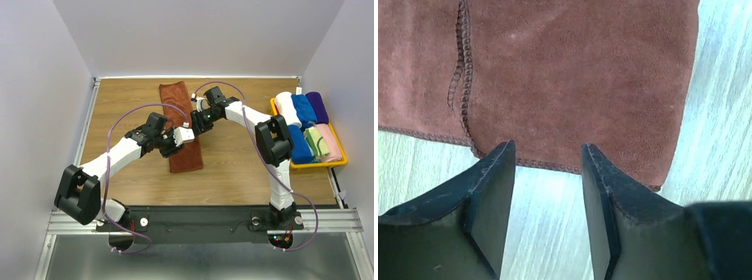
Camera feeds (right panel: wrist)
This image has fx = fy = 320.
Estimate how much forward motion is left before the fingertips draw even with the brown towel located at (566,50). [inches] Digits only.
3.5
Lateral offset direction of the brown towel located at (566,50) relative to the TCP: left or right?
right
